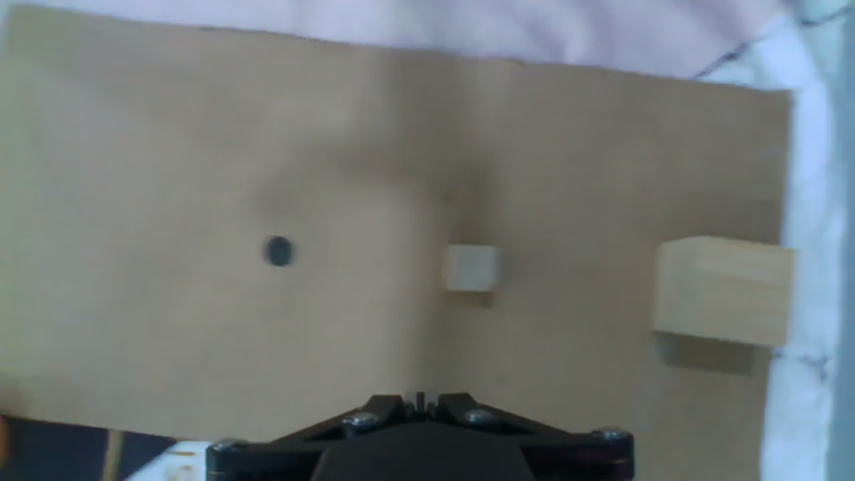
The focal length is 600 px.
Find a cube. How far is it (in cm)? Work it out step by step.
Pixel: (470, 267)
Endpoints: (445, 268), (500, 268)
Apparent size = 500 − 445 = 55 px
Physical size ≈ 3.7 cm
Distance from the camera = focal length × physical size ÷ apparent size = 600 × 3.7 ÷ 55 = 40.4 cm
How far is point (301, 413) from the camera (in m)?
0.42
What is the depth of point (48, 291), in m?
0.42
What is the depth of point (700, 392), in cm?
41.7
